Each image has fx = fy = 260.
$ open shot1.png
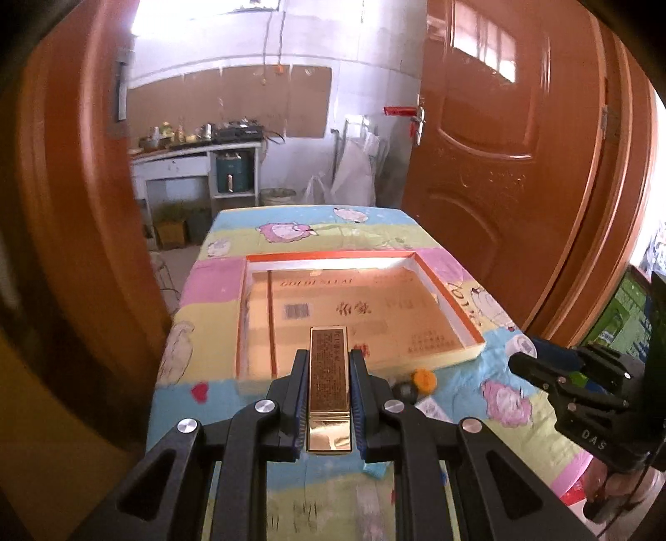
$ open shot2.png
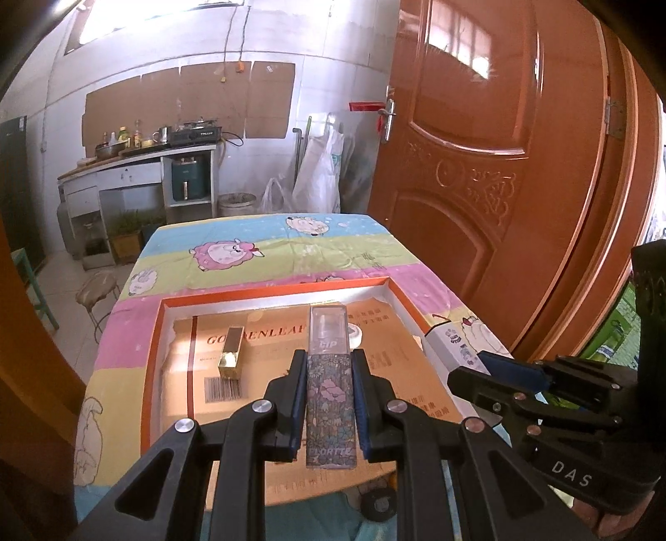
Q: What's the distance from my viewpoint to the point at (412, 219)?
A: 84.7 centimetres.
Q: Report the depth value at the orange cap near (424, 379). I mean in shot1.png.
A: 26.1 centimetres.
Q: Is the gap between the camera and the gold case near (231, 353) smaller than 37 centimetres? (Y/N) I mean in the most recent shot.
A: Y.
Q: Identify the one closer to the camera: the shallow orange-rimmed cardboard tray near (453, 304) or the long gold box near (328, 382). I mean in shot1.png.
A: The long gold box.
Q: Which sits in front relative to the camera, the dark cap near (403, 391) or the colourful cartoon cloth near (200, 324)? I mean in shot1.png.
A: The dark cap.
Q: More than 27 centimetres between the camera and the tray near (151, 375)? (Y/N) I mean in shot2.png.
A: N.
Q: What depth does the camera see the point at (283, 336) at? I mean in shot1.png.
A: 30.2 centimetres.
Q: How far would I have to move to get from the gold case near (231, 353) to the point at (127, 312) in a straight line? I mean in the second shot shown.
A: 18.8 centimetres.
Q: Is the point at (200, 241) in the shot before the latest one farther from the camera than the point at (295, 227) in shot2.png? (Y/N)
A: Y.
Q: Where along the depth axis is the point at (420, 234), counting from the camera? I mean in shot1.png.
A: 61.7 centimetres.
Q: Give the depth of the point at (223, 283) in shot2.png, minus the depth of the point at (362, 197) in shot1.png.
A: -115.7 centimetres.
